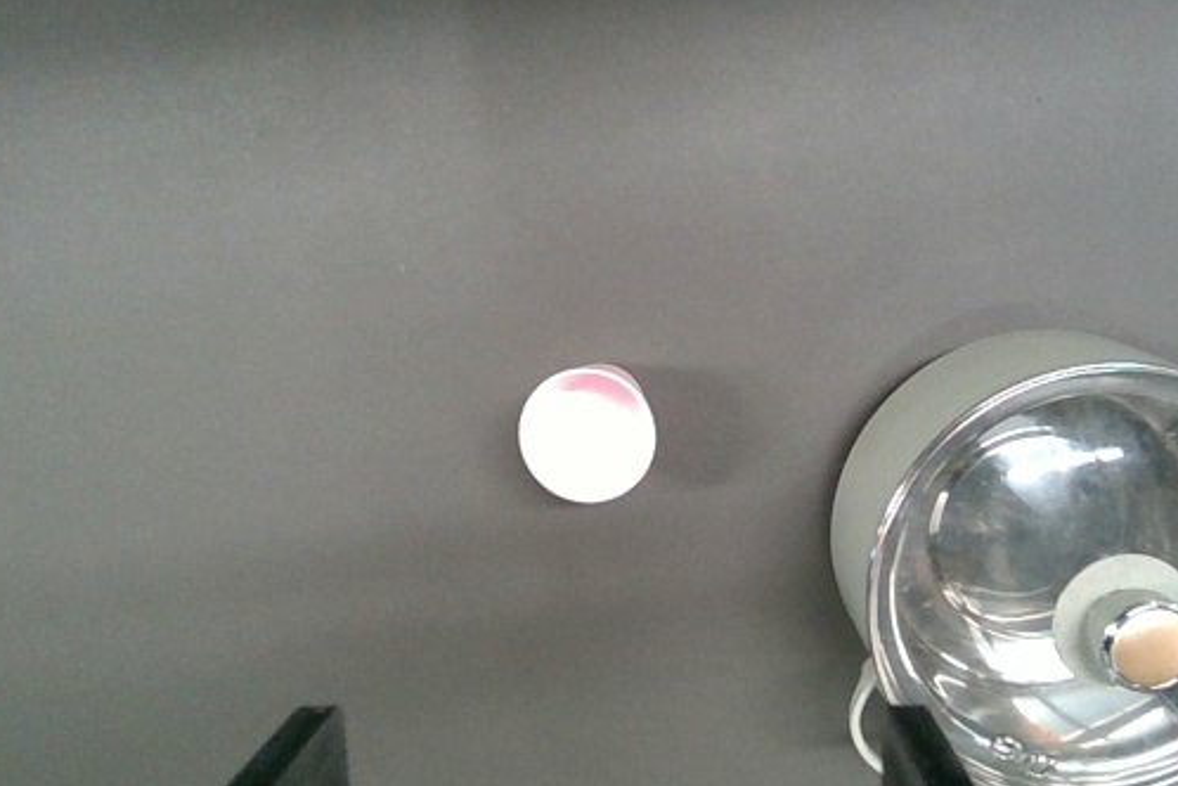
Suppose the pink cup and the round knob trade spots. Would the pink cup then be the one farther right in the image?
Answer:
yes
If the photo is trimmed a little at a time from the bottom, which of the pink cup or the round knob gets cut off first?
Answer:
the round knob
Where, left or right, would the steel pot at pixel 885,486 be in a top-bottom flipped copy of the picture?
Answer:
right
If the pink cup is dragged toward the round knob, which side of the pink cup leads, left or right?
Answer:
right
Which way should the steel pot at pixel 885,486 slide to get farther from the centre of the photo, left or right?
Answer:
right
